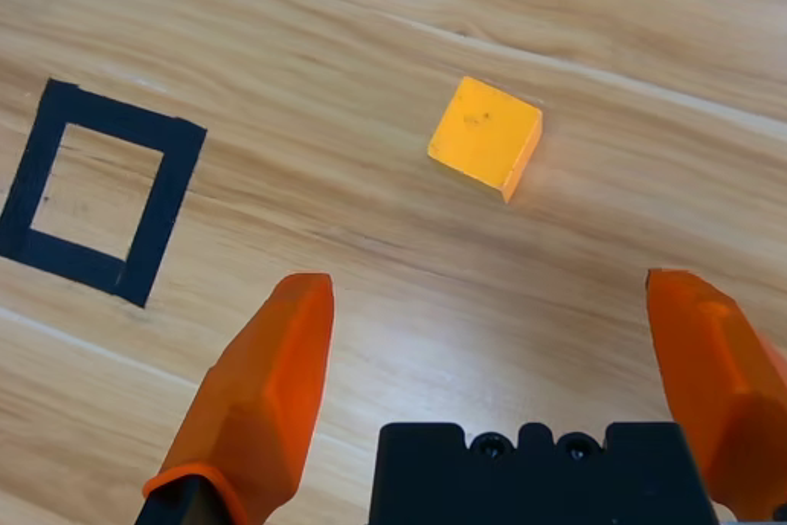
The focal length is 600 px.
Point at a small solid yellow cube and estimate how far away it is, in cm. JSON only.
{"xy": [488, 132], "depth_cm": 26.4}
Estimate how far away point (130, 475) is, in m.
0.31
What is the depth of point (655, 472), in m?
0.08
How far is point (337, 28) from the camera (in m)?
0.32
